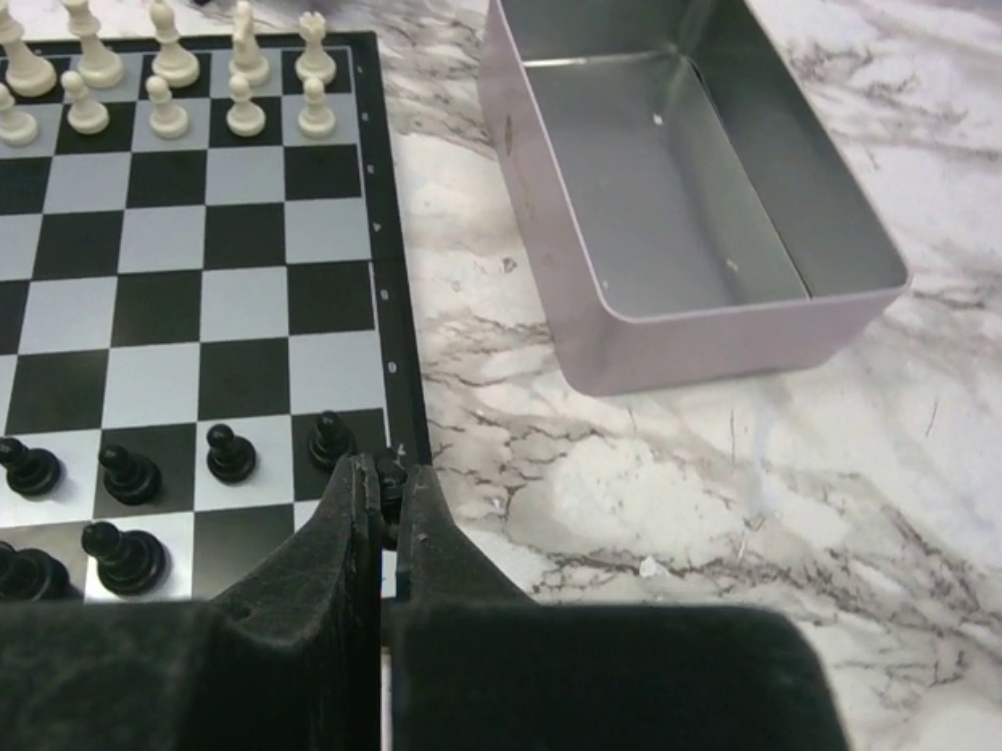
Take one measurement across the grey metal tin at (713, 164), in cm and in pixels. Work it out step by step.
Real size ≈ 12.7 cm
Opposite edges: (517, 224), (825, 131)
Apparent size = sqrt((825 - 517)^2 + (224 - 131)^2) = 322 px
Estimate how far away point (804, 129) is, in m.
0.28
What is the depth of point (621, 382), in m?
0.26
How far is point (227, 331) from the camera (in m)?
0.25
